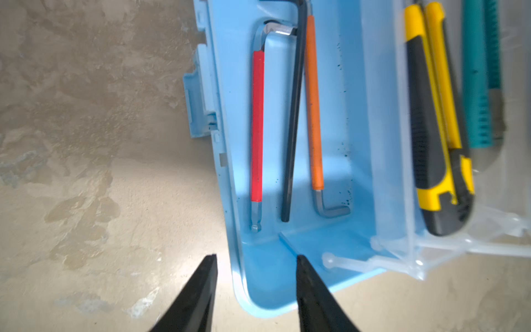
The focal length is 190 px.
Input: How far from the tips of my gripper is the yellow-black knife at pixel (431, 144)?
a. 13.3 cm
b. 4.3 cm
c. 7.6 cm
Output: a
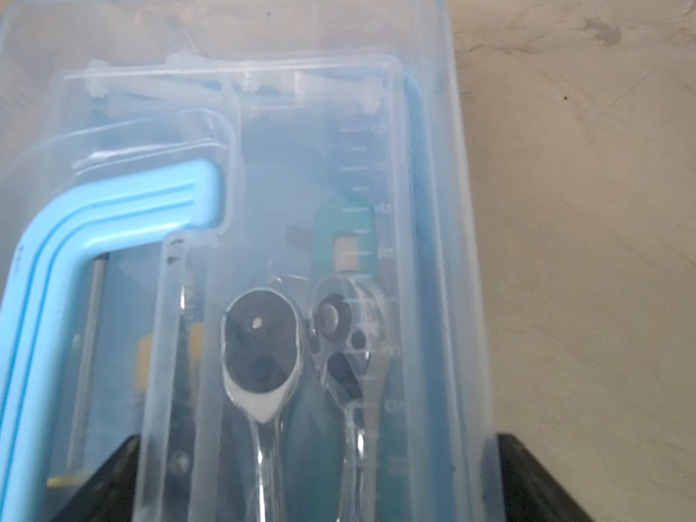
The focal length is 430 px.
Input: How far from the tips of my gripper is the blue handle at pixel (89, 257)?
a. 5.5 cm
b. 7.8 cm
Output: b
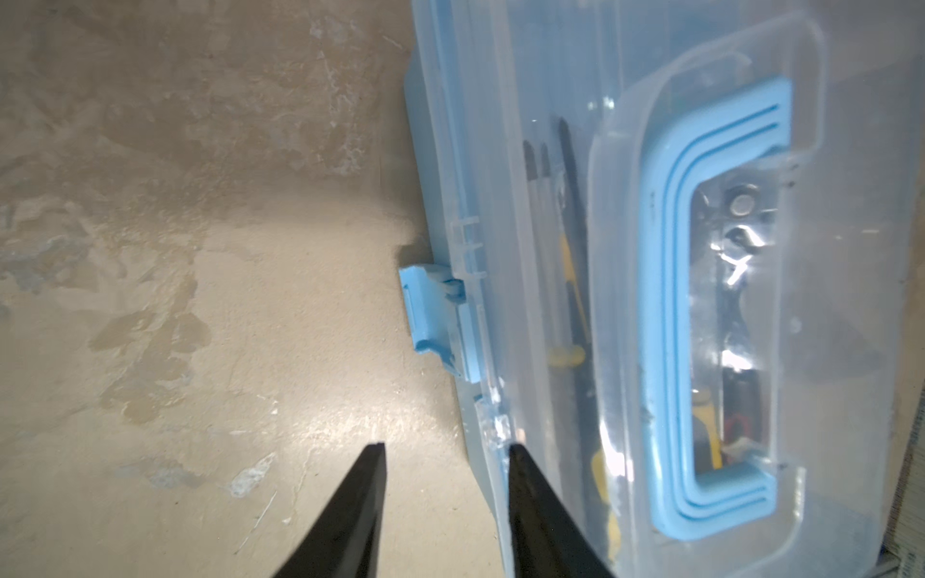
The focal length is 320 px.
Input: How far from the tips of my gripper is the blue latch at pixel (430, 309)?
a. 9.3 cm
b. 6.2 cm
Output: a
